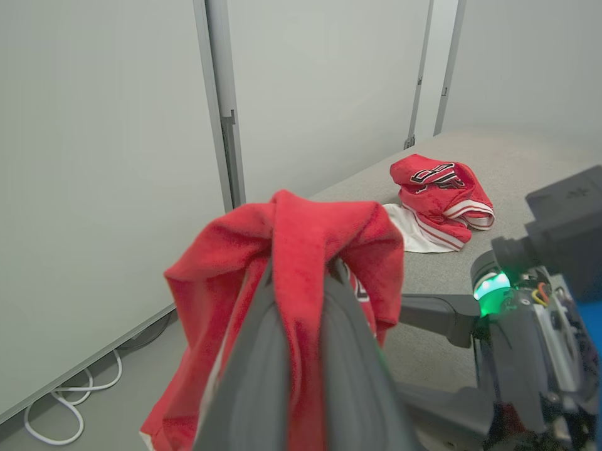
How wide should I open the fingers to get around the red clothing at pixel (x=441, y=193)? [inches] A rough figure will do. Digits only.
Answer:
4
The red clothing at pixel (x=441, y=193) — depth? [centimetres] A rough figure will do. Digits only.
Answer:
45
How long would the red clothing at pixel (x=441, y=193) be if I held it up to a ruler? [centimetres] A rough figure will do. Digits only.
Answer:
16
